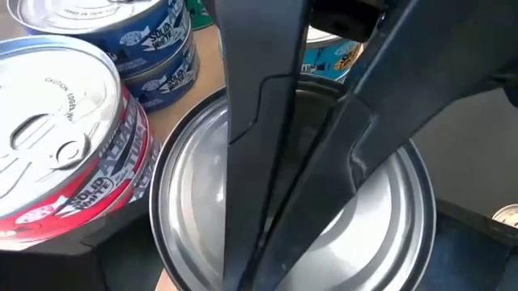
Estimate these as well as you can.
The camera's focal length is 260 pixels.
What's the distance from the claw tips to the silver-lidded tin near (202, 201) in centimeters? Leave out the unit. 4.3
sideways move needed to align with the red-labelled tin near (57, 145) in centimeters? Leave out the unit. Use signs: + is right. -8.9
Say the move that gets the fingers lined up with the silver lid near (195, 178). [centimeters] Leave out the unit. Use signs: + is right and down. (-3.0, -2.0)
